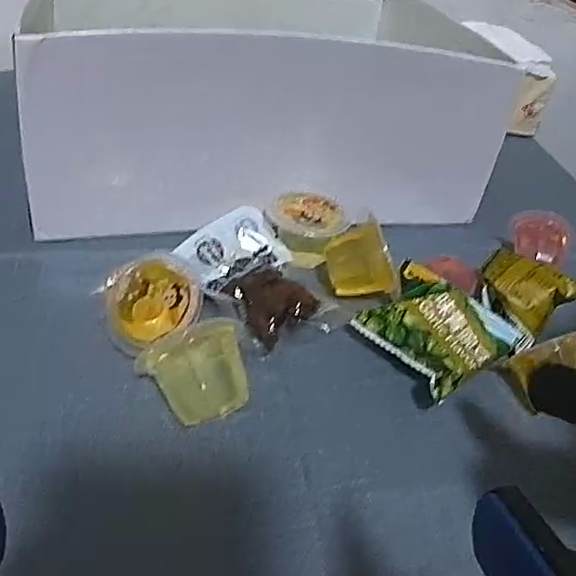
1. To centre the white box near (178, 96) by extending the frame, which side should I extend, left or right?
left
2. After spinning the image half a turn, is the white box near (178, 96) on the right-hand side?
yes
